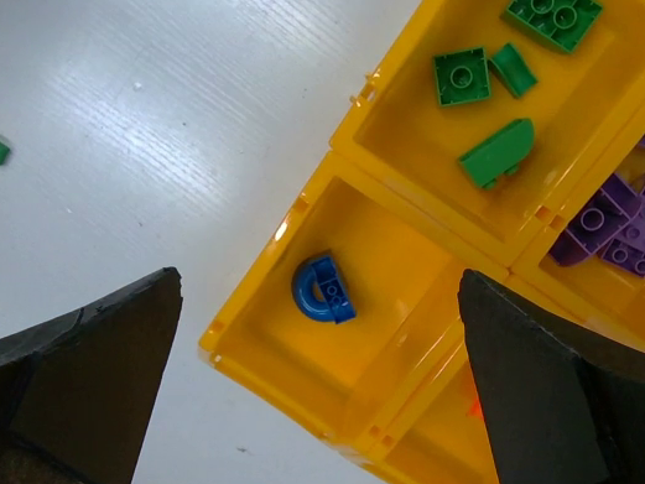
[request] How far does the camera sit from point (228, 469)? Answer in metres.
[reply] approximately 0.403 metres
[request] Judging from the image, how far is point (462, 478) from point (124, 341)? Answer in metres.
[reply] approximately 0.327 metres
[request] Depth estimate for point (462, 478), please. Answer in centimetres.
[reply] approximately 36.2 centimetres
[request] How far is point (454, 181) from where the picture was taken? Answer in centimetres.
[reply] approximately 32.4 centimetres
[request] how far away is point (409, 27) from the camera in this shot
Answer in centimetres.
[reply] approximately 24.0 centimetres
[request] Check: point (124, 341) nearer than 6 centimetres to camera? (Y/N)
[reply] N
